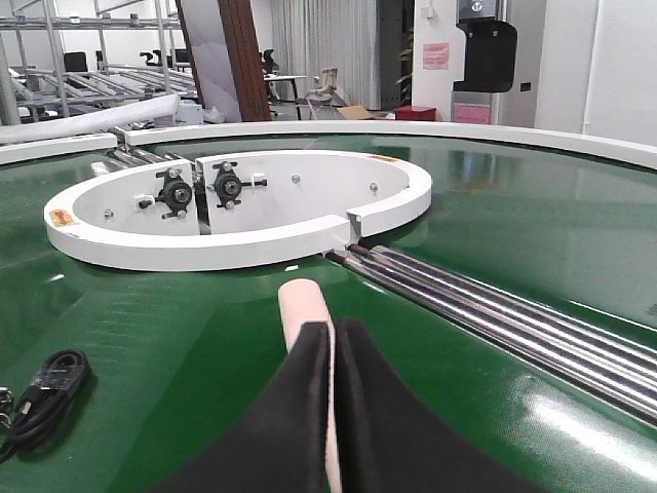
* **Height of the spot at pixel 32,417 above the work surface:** 0.6 inches
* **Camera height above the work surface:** 10.1 inches
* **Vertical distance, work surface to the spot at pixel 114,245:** 1.5 inches
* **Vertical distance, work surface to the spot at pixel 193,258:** 0.9 inches
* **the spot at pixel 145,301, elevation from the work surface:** 0.0 inches
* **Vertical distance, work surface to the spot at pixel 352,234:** 0.7 inches
